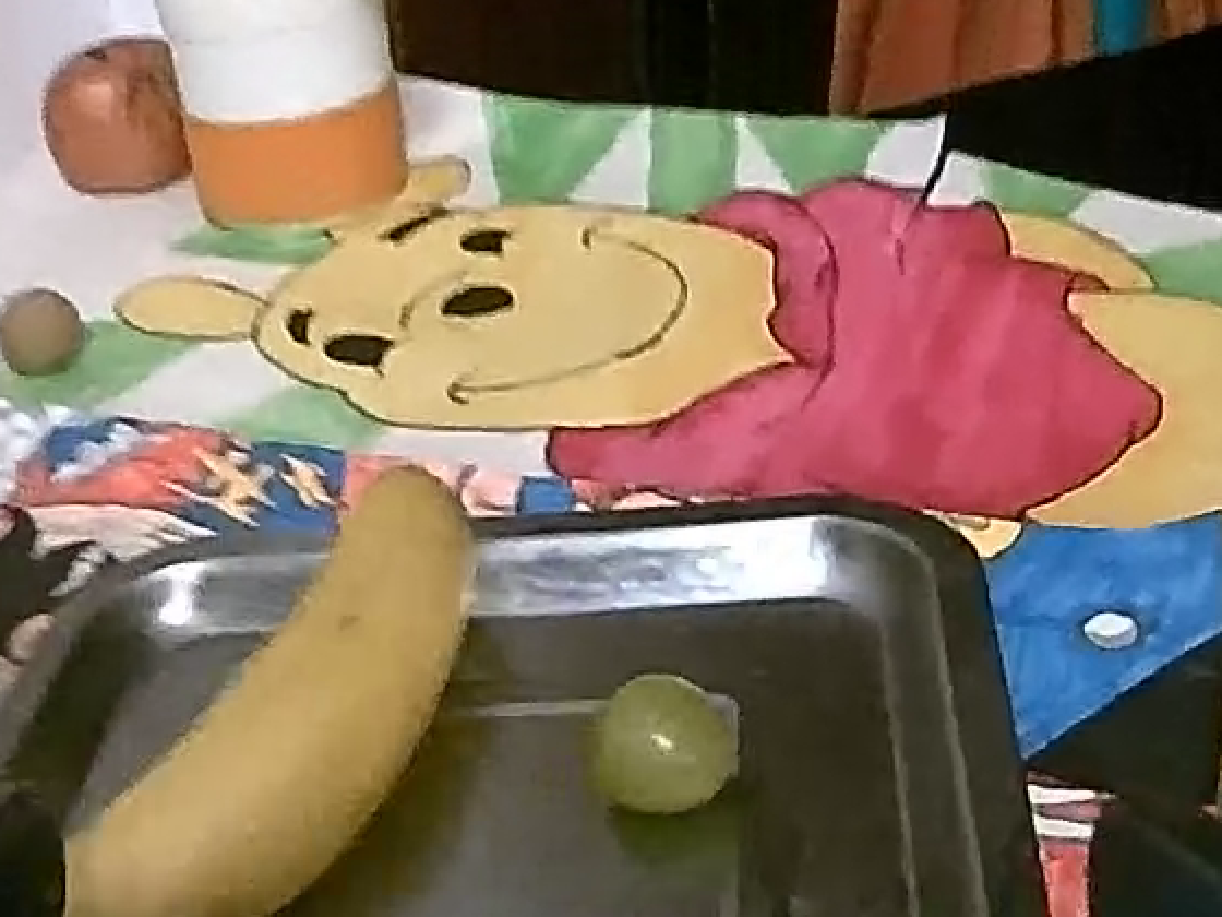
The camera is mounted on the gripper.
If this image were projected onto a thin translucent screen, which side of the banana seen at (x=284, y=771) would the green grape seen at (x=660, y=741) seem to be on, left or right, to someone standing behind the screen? left
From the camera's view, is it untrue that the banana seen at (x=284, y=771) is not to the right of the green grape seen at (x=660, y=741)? no
